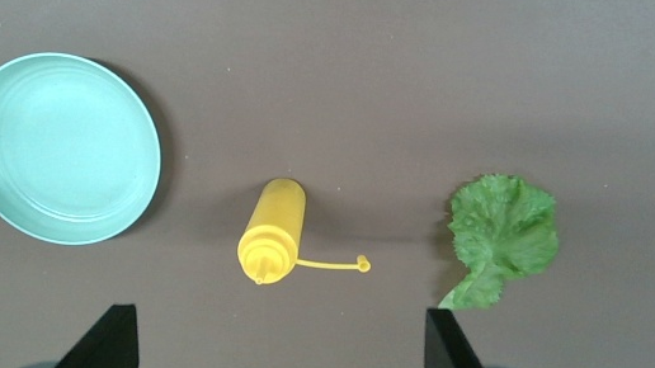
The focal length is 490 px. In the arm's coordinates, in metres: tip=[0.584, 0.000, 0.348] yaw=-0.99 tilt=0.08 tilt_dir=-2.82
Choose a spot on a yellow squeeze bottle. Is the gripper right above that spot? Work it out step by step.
Yellow squeeze bottle: pixel (271, 240)
Going straight down, the gripper lands at: (310, 134)
Gap right in the picture ≈ -0.027 m
Gap up in the picture ≈ -0.056 m
Picture right, in the arm's axes = (cos(yaw), sin(yaw)) = (cos(-0.99), sin(-0.99)) = (0.549, -0.836)
Picture up, in the arm's axes = (-sin(yaw), cos(yaw)) = (0.836, 0.549)
Move = gap right × picture right + gap up × picture up = -0.027 × (0.549, -0.836) + (-0.056) × (0.836, 0.549) = (-0.062, -0.008) m
New position = tip + move = (0.584, 0.000) + (-0.062, -0.008) = (0.522, -0.008) m
Distance to move = √((-0.062)² + (-0.008)²) = 0.063 m
Lined up (within 0.02 m)? 0.063 ≥ 0.02, so no
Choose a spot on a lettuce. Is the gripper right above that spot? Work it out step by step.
Lettuce: pixel (502, 226)
Going straight down, the gripper lands at: (310, 134)
Gap right in the picture ≈ 0.200 m
Gap up in the picture ≈ -0.099 m
Picture right, in the arm's axes = (cos(yaw), sin(yaw)) = (cos(-0.99), sin(-0.99)) = (0.549, -0.836)
Picture up, in the arm's axes = (-sin(yaw), cos(yaw)) = (0.836, 0.549)
Move = gap right × picture right + gap up × picture up = 0.200 × (0.549, -0.836) + (-0.099) × (0.836, 0.549) = (0.027, -0.222) m
New position = tip + move = (0.584, 0.000) + (0.027, -0.222) = (0.611, -0.222) m
Distance to move = √(0.027² + (-0.222)²) = 0.224 m
Lined up (within 0.02 m)? 0.224 ≥ 0.02, so no
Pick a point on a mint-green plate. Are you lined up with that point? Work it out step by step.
Mint-green plate: pixel (62, 144)
Going straight down, the gripper lands at: (310, 134)
Gap right in the picture ≈ -0.255 m
Gap up in the picture ≈ -0.008 m
Picture right, in the arm's axes = (cos(yaw), sin(yaw)) = (cos(-0.99), sin(-0.99)) = (0.549, -0.836)
Picture up, in the arm's axes = (-sin(yaw), cos(yaw)) = (0.836, 0.549)
Move = gap right × picture right + gap up × picture up = -0.255 × (0.549, -0.836) + (-0.008) × (0.836, 0.549) = (-0.147, 0.209) m
New position = tip + move = (0.584, 0.000) + (-0.147, 0.209) = (0.437, 0.209) m
Distance to move = √((-0.147)² + 0.209²) = 0.256 m
Lined up (within 0.02 m)? 0.256 ≥ 0.02, so no
